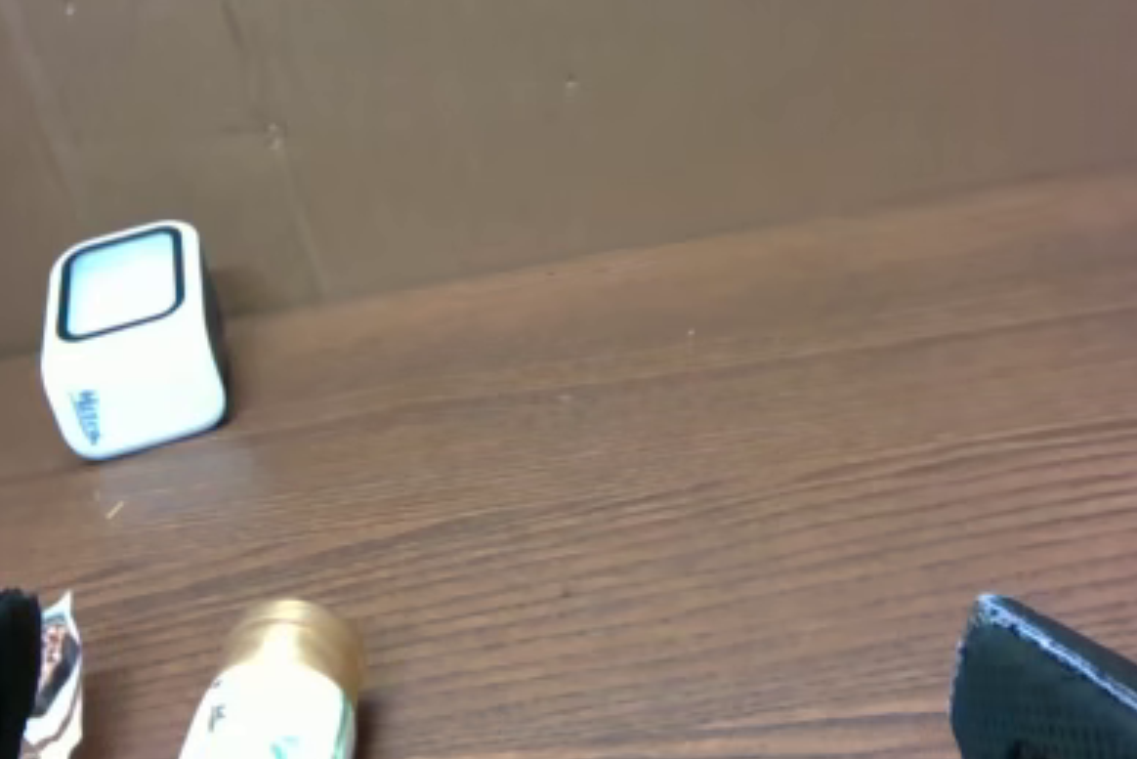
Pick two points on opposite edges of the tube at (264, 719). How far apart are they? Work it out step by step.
Actual size ≈ 4.8 cm
Opposite edges: (196, 710), (353, 732)
Size in pixels = √((353 − 196)² + (732 − 710)²) = 159 px
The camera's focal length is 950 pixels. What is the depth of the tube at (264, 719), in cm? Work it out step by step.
Distance = focal length × actual size / size in pixels = 950 × 4.8 / 159 = 28.7 cm
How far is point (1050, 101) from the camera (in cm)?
59.4
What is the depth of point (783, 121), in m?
0.607
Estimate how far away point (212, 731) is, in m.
0.277
